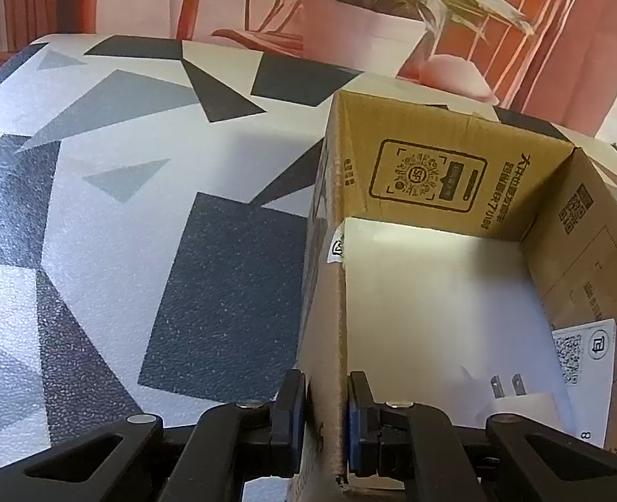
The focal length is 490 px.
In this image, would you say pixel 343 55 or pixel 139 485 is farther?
pixel 343 55

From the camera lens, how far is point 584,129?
0.539 m

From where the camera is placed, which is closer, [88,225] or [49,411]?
[49,411]

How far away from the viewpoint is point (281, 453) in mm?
95

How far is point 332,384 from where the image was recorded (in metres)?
0.130

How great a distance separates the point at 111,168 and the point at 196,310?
141 millimetres

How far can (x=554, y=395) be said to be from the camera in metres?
0.225

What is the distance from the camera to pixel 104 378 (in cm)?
21.6

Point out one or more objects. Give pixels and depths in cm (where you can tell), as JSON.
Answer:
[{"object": "white plug adapter", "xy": [520, 403]}, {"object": "open cardboard box", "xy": [616, 281], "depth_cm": 20.7}]

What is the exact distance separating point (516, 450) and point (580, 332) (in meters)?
0.188

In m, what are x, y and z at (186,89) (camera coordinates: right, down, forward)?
(-0.112, -0.148, 0.425)

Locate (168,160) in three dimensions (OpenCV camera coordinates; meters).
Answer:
(-0.102, -0.066, 0.345)

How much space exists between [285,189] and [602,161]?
39.2cm

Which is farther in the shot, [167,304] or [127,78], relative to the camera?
[127,78]

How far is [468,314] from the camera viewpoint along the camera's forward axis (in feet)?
0.877

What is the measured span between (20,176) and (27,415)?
0.187 meters

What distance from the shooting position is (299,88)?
1.514 ft

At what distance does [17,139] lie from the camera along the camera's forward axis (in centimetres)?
33.5
